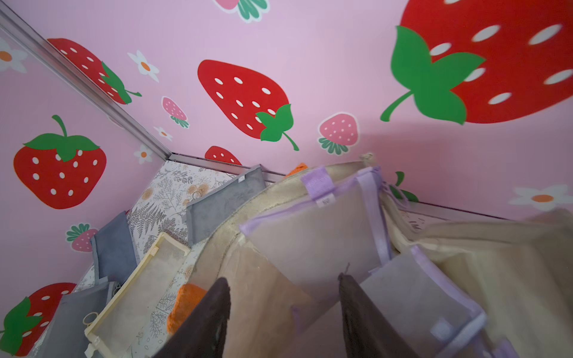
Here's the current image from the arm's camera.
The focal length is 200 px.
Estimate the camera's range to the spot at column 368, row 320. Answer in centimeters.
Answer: Roughly 7 cm from the viewpoint.
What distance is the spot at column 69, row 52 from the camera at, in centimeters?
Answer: Around 46 cm.
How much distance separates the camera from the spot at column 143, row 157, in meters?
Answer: I'd say 0.69 m.
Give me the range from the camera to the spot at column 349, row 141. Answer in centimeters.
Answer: 34 cm from the camera.
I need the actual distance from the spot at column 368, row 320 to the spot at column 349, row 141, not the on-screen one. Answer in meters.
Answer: approx 0.30 m
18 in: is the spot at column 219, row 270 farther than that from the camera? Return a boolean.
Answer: false
